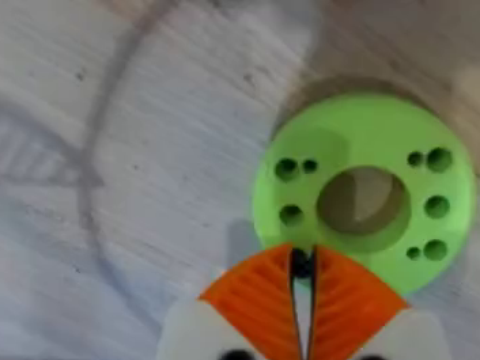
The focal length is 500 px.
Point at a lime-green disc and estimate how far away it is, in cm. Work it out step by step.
Position in the image: (363, 129)
Endpoints: (268, 151), (472, 220)
Size in the image = √((472 − 268)² + (220 − 151)²) = 215 px
True size ≈ 8.4 cm
Depth = focal length × true size ÷ size in the image = 500 × 8.4 ÷ 215 = 19.5 cm
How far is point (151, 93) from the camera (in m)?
0.20
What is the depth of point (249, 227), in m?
0.22
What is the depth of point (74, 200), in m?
0.22
